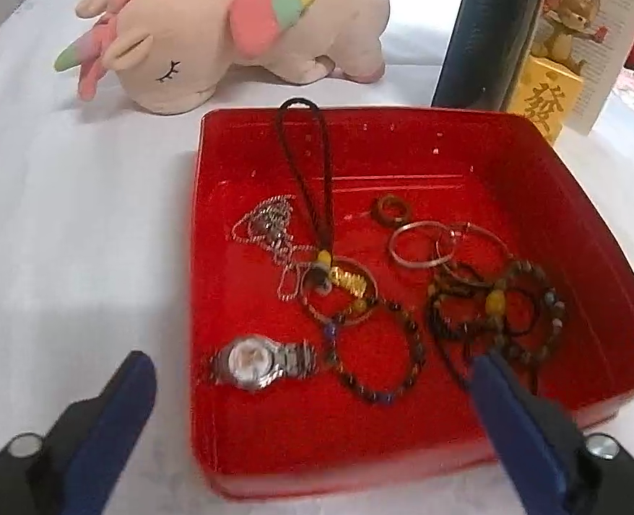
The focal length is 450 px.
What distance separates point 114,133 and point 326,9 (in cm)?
21.8

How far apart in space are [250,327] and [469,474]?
151 millimetres

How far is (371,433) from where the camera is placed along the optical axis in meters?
0.22

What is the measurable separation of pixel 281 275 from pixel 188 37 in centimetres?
19.9

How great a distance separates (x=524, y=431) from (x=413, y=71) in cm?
47.2

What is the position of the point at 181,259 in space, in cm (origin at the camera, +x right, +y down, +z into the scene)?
(-8.8, 0.1, 28.0)

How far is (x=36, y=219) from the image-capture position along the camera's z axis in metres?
0.29

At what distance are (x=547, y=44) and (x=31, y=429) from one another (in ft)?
1.71

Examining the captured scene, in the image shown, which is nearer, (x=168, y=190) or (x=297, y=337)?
(x=297, y=337)

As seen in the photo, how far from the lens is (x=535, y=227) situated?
30.8cm

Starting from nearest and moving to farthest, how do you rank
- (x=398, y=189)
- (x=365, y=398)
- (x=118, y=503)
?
(x=118, y=503)
(x=365, y=398)
(x=398, y=189)

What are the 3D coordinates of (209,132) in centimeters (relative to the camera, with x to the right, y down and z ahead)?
(-7.1, -8.2, 27.7)

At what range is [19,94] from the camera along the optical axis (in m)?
0.39

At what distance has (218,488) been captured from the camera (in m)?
0.18

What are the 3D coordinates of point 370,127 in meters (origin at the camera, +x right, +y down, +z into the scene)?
(0.039, -0.093, 0.308)

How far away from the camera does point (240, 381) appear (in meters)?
0.22

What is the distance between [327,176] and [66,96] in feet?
1.01

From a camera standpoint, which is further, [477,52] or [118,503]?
[477,52]

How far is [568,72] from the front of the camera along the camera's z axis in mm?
357

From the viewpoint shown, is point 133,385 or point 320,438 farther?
point 320,438

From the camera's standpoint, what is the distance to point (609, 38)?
0.35 meters

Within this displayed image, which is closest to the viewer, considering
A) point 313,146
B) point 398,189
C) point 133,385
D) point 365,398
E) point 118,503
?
point 133,385

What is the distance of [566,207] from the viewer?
0.28 metres
